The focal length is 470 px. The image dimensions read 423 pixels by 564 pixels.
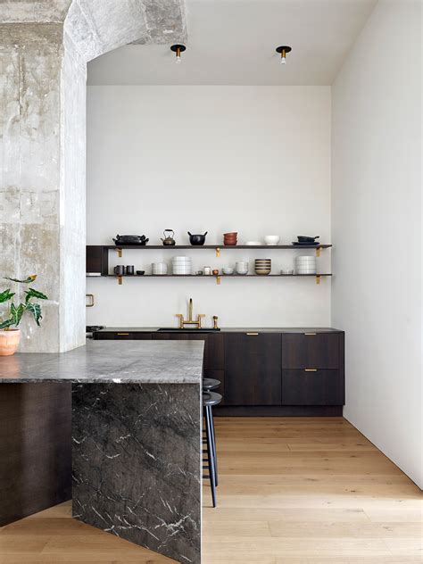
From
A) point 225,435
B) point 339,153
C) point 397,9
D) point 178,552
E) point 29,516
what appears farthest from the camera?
point 339,153

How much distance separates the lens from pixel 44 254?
291 cm

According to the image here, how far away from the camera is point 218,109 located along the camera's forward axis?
525cm

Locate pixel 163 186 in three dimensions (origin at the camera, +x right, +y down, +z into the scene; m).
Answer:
(-0.53, -1.05, 5.24)

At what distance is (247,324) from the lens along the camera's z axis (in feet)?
17.0

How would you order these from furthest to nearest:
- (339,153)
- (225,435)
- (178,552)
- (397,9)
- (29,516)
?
(339,153) → (225,435) → (397,9) → (29,516) → (178,552)

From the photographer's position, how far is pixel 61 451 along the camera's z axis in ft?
8.93

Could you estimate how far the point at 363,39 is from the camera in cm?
411

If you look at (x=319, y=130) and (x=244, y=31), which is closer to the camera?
(x=244, y=31)

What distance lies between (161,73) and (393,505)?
4.40m

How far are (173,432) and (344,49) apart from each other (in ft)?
12.9

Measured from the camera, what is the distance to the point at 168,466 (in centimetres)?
222

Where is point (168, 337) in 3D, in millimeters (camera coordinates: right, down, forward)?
(-419, 540, 4586)

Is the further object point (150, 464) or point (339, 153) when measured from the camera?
point (339, 153)

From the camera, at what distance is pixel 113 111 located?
5.26m

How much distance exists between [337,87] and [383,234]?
2131 mm

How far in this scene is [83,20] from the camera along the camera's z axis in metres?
3.03

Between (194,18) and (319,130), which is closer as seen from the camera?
(194,18)

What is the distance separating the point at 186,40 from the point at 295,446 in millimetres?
3476

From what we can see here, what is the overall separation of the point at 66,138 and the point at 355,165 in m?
2.61

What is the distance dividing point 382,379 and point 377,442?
0.51 m

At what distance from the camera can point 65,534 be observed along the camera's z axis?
2398mm

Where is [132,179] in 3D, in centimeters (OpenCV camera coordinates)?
(-87, -113, 524)
